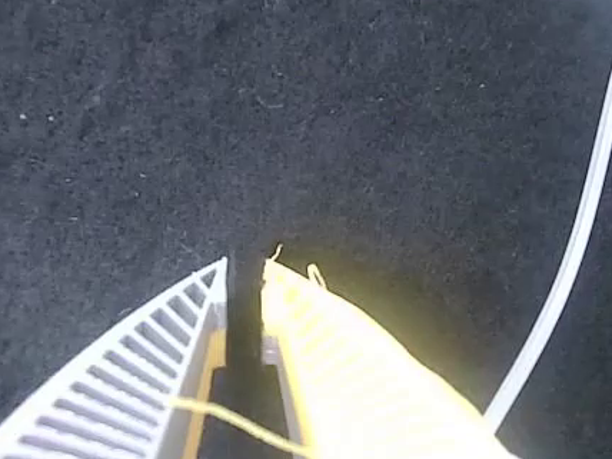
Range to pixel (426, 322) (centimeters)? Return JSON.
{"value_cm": 14.9}

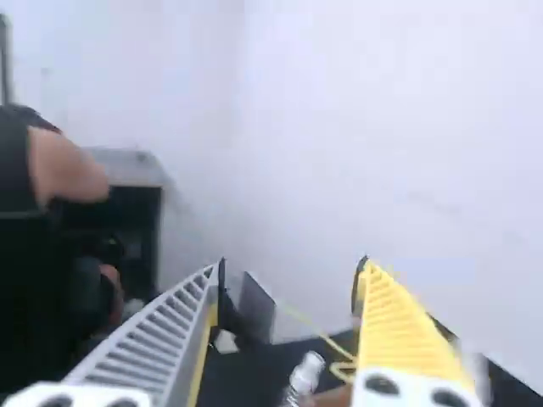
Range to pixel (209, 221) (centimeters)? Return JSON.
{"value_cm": 182.2}

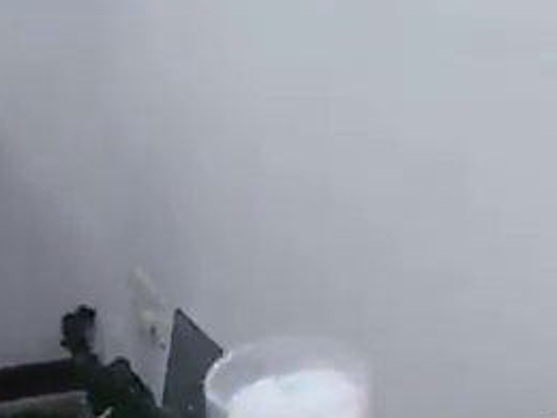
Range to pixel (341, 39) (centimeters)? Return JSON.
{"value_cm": 107.2}

